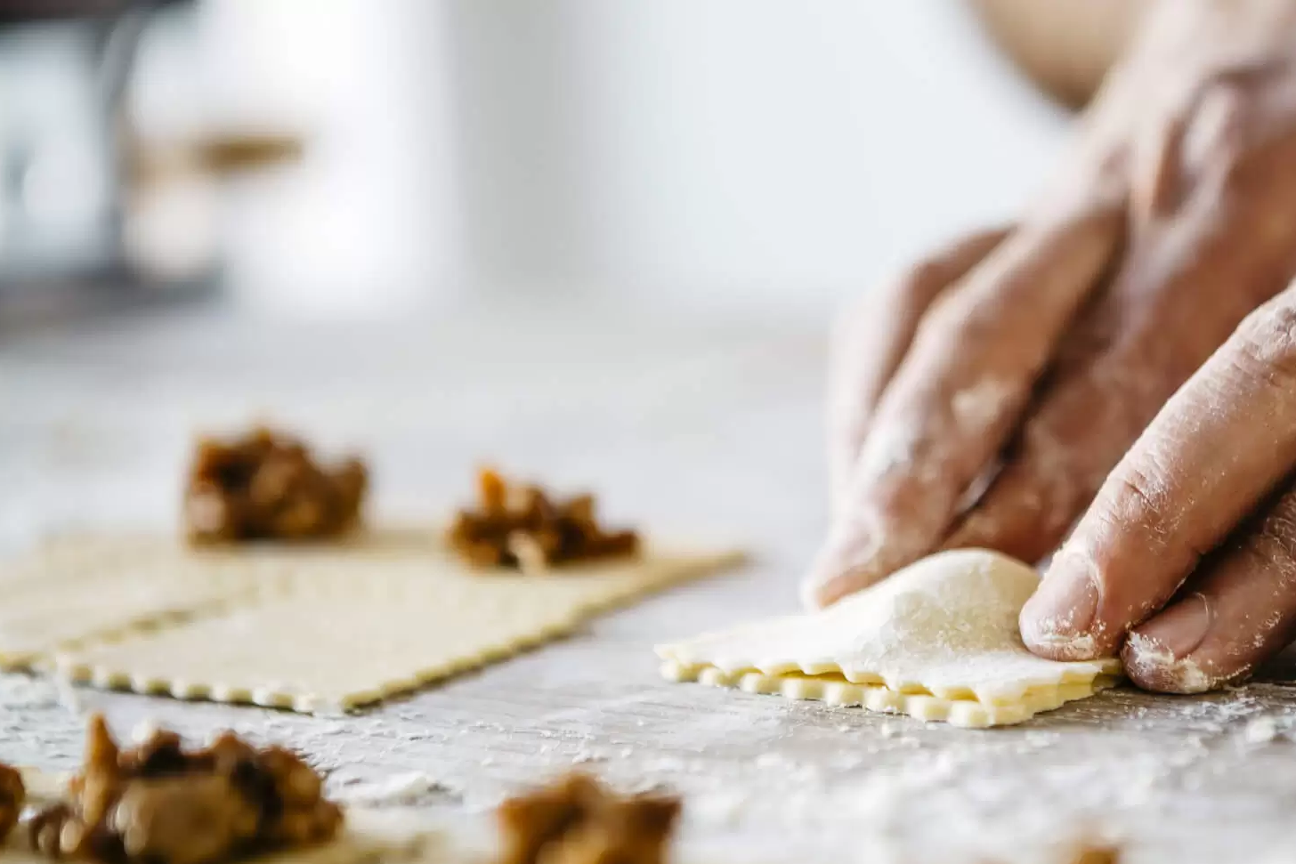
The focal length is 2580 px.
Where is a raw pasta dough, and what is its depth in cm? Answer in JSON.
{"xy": [360, 622], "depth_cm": 42.4}
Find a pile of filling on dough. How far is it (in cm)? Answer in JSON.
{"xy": [180, 807], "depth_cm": 30.5}
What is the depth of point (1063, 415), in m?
0.43
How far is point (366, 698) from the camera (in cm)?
37.6
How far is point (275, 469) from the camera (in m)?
0.49
